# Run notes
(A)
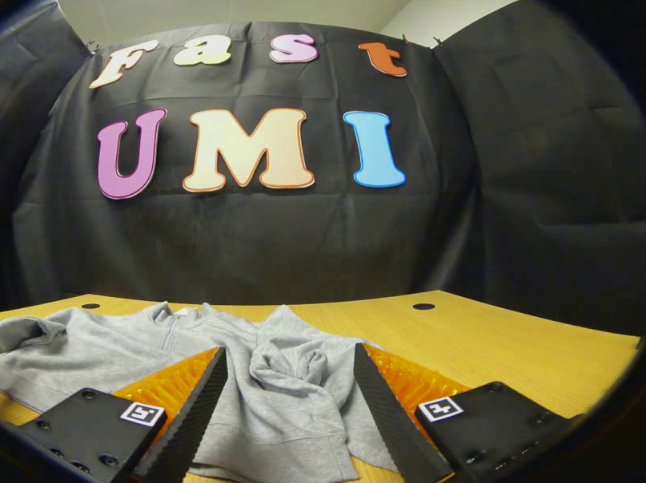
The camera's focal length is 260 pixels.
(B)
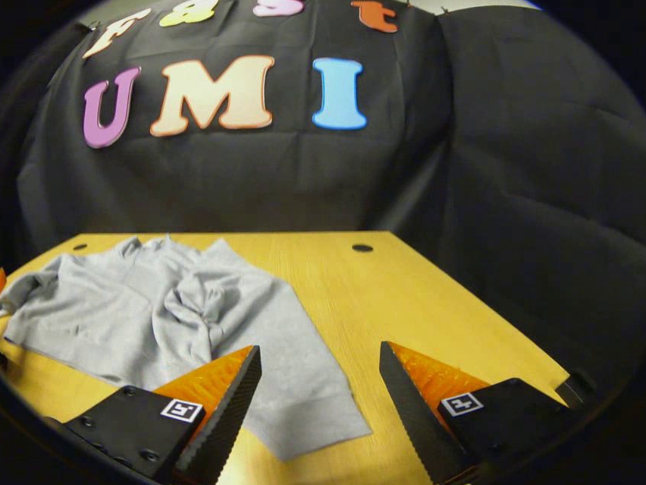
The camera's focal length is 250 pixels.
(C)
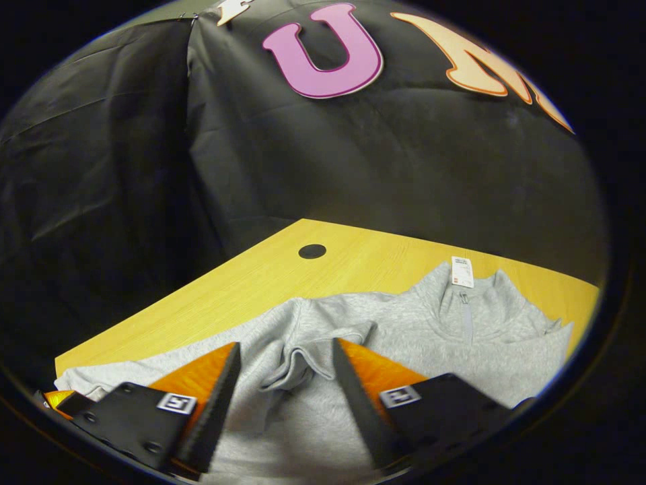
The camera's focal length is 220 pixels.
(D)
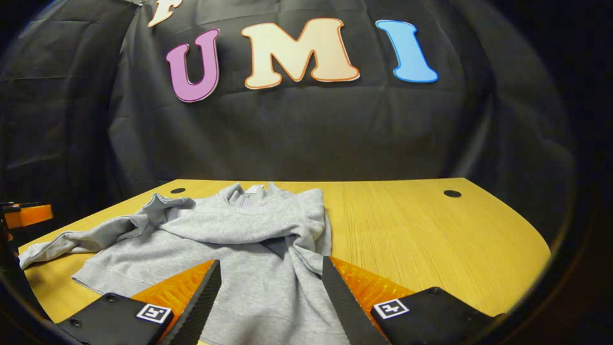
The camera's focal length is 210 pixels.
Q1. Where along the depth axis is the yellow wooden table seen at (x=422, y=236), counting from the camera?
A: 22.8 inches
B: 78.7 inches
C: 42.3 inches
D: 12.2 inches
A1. D: 12.2 inches

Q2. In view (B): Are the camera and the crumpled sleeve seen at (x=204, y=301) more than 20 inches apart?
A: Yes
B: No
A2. B: No

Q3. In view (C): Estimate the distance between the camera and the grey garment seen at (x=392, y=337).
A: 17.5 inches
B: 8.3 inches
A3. B: 8.3 inches

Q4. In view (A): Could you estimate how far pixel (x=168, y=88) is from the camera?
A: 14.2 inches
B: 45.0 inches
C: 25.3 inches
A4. C: 25.3 inches

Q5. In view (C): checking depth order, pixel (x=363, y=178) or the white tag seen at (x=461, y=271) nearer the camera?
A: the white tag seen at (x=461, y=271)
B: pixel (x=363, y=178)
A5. A: the white tag seen at (x=461, y=271)

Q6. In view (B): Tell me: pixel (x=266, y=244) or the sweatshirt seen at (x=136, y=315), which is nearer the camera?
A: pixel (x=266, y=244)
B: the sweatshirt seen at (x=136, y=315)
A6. B: the sweatshirt seen at (x=136, y=315)

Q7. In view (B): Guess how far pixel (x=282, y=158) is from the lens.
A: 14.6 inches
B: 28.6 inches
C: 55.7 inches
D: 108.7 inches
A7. B: 28.6 inches

